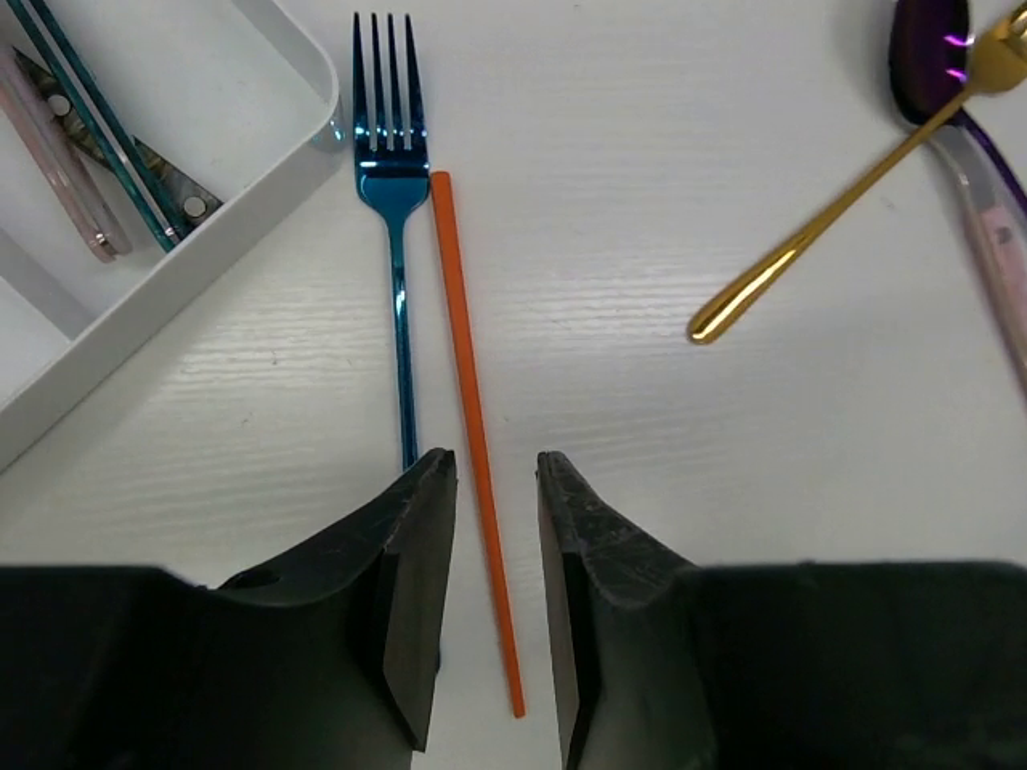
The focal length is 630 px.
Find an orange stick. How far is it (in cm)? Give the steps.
Location: (443, 207)
Edge pixels: (438, 171), (516, 718)
Size in pixels = √((516 - 438)² + (718 - 171)²) = 553 px
Real size ≈ 19.0 cm
Depth = focal length × real size / size in pixels = 630 × 19.0 / 553 = 21.6 cm
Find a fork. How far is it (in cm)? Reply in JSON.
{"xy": [390, 161], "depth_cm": 20.4}
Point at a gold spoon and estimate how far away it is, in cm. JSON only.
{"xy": [1000, 52], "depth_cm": 24.2}
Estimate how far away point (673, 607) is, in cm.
3.6
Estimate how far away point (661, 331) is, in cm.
22.6
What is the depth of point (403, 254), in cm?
20.7
